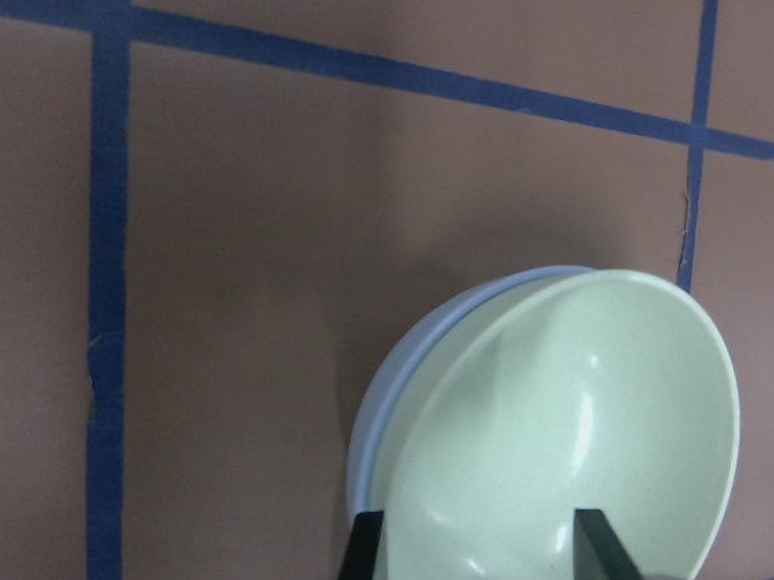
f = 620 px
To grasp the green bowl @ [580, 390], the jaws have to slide right.
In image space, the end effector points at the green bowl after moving up.
